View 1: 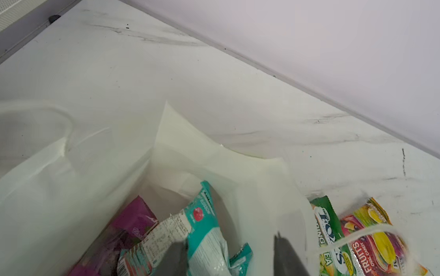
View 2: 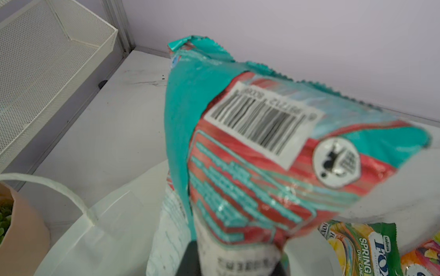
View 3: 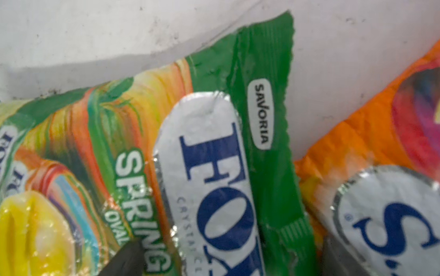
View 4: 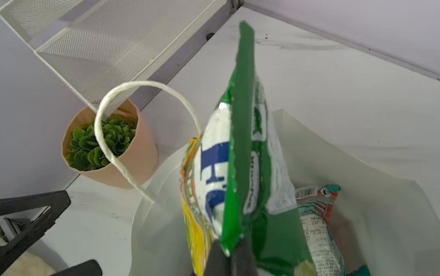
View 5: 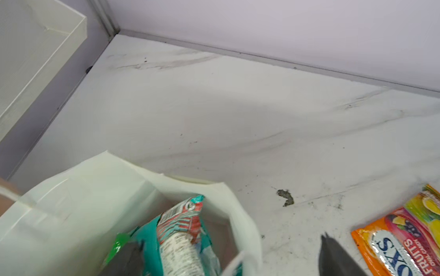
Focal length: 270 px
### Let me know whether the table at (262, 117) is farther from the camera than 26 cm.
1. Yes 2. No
1

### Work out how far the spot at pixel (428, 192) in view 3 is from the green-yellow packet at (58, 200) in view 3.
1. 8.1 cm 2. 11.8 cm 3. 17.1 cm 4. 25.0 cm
2

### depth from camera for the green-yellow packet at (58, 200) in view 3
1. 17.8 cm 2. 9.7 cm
2

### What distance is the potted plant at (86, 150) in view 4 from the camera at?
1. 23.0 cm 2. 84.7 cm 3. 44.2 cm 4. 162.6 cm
3

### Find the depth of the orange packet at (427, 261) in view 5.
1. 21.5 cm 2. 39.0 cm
2

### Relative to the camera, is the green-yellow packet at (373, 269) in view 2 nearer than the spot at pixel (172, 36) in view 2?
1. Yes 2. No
1

